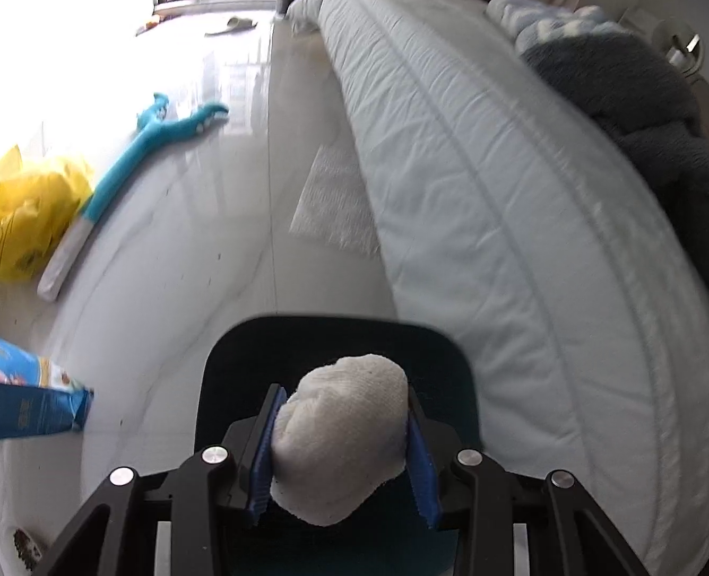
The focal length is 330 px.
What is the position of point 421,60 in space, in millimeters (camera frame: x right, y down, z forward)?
(84, -284, 327)

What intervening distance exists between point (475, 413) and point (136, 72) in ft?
4.531

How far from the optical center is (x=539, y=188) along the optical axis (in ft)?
0.675

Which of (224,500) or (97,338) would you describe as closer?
(224,500)

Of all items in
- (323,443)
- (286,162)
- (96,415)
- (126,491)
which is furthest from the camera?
(286,162)

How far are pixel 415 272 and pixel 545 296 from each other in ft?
0.526

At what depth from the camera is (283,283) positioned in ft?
1.864

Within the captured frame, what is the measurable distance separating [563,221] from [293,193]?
567mm

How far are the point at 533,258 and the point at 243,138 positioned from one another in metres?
0.731

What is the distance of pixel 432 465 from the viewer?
7.7 cm

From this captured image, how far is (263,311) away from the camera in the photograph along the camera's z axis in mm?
537

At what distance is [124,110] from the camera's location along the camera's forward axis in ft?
2.267

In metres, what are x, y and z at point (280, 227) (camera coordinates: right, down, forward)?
(-0.143, -0.120, 0.620)

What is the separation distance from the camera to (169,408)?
1.400 feet

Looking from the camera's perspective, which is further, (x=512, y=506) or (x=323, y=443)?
(x=323, y=443)

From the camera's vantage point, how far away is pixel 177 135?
653mm

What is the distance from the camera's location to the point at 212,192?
62.1 centimetres

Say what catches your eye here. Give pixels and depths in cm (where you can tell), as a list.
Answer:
- yellow bag (20, 215)
- dark bin (238, 364): 22.8 cm
- white wad (341, 443): 8.6 cm
